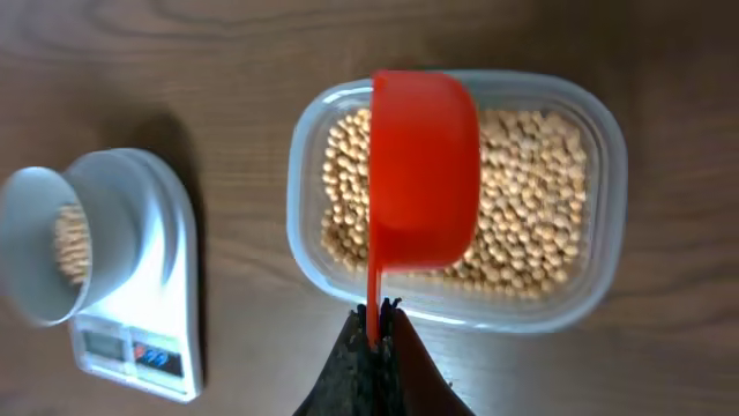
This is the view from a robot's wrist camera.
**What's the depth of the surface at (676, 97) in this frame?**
The surface at (676, 97) sits about 200 millimeters away.

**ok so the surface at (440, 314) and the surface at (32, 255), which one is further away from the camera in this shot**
The surface at (32, 255), it's more distant.

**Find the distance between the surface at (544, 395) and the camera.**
About 233 millimeters.

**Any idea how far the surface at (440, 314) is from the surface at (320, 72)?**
Straight line: 192 millimeters.

